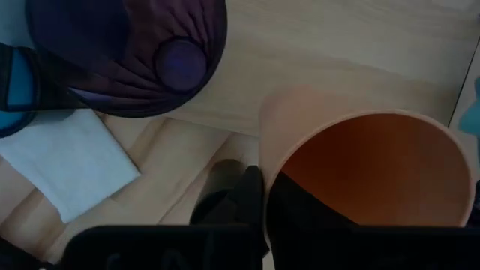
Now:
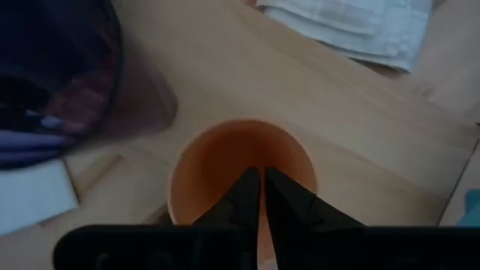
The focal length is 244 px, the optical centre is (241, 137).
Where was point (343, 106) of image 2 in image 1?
[358, 27]
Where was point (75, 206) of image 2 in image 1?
[136, 176]
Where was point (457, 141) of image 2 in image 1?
[463, 35]
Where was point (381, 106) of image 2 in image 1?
[391, 19]
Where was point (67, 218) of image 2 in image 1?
[132, 188]
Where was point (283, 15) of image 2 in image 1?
out of view
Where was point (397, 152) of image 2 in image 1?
[410, 58]
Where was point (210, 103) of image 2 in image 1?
[238, 51]
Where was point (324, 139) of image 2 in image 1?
[345, 61]
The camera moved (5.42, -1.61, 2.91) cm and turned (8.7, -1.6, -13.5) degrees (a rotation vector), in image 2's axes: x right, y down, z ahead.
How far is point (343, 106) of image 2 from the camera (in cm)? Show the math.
Same point in image 1: (358, 27)
Lens distortion: small
Without the rotation = (358, 27) rotated by (-8.7, 1.6, 13.5) degrees = (378, 97)
Disparity in x = 378 − 343 = 35 px
Pixels from centre = 378 − 241 = 137 px
Depth = (focal length × move right − pixels from centre × move ahead) ÷ disparity = (244 × 5.42 − 137 × 2.91) ÷ 35 = (1322.48 − 398.67) ÷ 35 = 923.81 ÷ 35 = 26.4 cm
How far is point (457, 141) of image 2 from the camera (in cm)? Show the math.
Same point in image 1: (463, 35)
Lens distortion: small
Without the rotation = (463, 35) rotated by (-8.7, 1.6, 13.5) degrees = (481, 128)
Disparity in x = 481 − 457 = 24 px
Pixels from centre = 481 − 241 = 240 px
Depth = (focal length × move right − pixels from centre × move ahead) ÷ disparity = (244 × 5.42 − 240 × 2.91) ÷ 24 = (1322.48 − 698.4) ÷ 24 = 624.08 ÷ 24 = 26.0 cm
